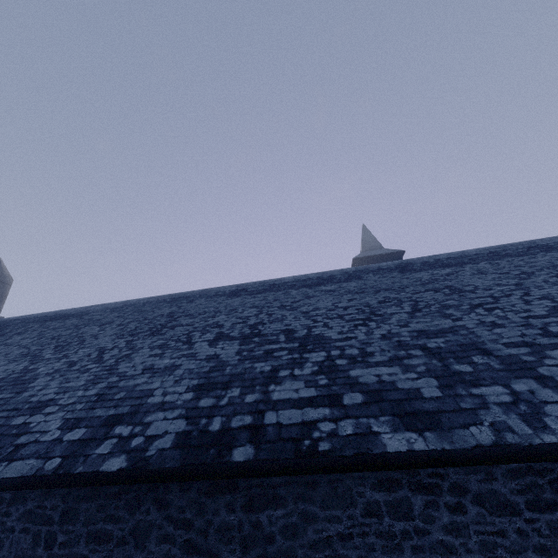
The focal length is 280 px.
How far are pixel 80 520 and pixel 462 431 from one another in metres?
5.59

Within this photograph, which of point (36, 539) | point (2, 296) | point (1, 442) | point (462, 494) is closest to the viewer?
point (462, 494)

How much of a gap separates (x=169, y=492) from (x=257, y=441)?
1428 millimetres

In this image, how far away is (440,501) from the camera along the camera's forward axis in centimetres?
346

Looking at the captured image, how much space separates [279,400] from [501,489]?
3.15 metres

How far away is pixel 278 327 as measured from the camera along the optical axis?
797cm

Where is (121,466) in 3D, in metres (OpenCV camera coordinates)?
(-2.37, 2.81, 4.20)

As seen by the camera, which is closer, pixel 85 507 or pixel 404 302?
pixel 85 507

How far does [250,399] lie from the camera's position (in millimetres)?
5117

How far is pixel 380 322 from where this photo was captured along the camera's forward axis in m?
7.27

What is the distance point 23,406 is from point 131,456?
3.93 meters

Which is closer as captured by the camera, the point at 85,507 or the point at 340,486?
the point at 340,486

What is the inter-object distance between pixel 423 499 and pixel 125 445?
4494mm

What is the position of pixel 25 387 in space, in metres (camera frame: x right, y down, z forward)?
(-6.41, 2.75, 7.07)

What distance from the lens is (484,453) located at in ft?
11.2

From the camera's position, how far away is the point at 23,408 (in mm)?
6191

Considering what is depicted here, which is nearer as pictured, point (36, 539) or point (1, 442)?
point (36, 539)

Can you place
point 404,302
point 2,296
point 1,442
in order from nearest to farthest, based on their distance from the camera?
point 1,442
point 404,302
point 2,296

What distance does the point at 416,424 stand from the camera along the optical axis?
13.1 feet

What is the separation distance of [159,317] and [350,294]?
283 inches

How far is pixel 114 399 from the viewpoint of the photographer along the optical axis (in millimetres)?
5879

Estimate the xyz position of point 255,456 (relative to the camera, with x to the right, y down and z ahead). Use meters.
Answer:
(-0.34, 2.51, 3.94)

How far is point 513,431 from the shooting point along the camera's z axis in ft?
11.9
